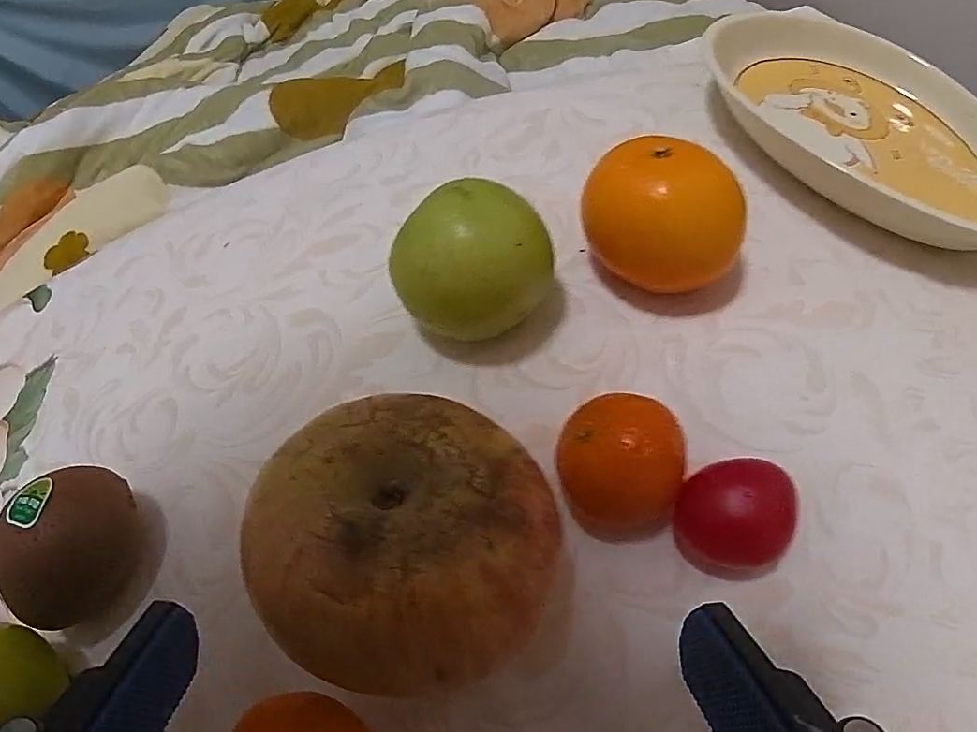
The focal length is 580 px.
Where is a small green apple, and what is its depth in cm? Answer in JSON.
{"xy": [472, 257], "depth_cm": 16.0}
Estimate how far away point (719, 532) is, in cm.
13.2
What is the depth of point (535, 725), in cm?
13.8
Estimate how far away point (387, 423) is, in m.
0.124
